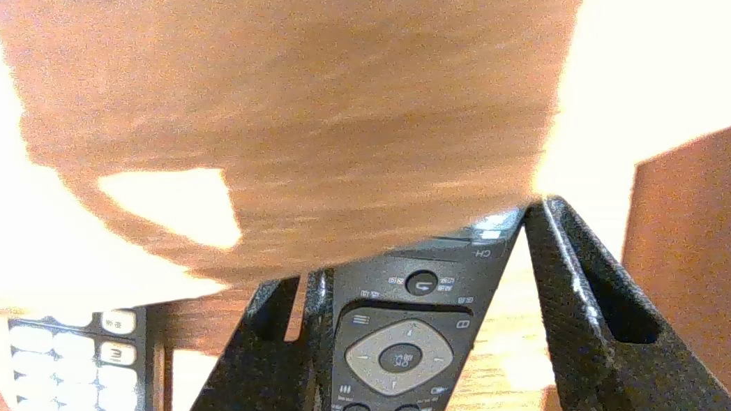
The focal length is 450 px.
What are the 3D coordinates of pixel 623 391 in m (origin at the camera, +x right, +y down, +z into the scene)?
(0.040, 0.029, 0.067)

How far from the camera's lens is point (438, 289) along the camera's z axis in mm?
118

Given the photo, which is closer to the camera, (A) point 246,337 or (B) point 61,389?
(A) point 246,337

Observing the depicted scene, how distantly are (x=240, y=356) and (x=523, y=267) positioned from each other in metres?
0.109

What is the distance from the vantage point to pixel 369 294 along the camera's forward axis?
0.384 ft

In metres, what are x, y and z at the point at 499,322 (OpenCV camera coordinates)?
(0.050, 0.043, 0.163)

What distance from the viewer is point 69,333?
145 mm

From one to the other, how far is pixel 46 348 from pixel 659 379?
17.1 cm

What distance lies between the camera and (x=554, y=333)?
0.313ft

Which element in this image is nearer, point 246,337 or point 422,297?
point 246,337

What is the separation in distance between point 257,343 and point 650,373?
65 mm

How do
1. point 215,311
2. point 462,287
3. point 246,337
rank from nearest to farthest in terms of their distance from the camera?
1. point 246,337
2. point 462,287
3. point 215,311

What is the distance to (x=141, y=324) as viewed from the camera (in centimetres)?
14.5

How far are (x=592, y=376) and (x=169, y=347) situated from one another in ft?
0.488

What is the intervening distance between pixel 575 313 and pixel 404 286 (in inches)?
1.71

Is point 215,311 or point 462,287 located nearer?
point 462,287

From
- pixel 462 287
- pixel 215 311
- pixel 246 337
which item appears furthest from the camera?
pixel 215 311

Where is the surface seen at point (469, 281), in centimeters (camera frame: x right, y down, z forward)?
(2.8, 2.0, 11.7)

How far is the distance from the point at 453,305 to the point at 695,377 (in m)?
0.060

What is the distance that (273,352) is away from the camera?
0.078m

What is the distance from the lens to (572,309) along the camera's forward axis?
0.087 meters

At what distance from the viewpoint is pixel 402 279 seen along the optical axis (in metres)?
0.115

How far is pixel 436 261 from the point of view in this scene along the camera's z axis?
11.2cm
